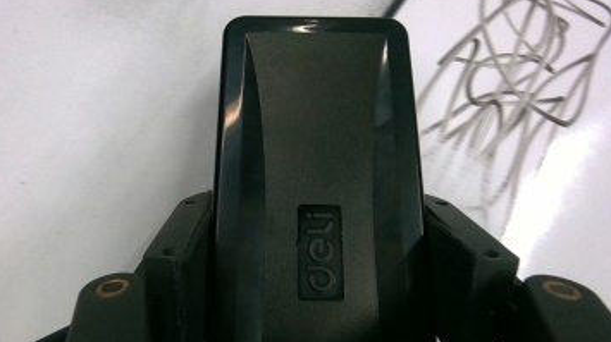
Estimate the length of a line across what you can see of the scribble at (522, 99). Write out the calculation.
Actual span ≈ 4.4 cm
Edge pixels: (448, 53), (564, 126)
Apparent span = √((564 − 448)² + (126 − 53)²) = 137 px
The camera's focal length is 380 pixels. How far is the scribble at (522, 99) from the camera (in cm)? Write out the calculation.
Depth = focal length × actual span ÷ apparent span = 380 × 4.4 ÷ 137 = 12.2 cm
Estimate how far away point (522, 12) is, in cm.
13.1
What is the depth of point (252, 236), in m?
0.077
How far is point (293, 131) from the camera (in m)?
0.082
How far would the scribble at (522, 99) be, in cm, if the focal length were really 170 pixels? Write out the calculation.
Depth = focal length × actual span ÷ apparent span = 170 × 4.4 ÷ 137 = 5.5 cm
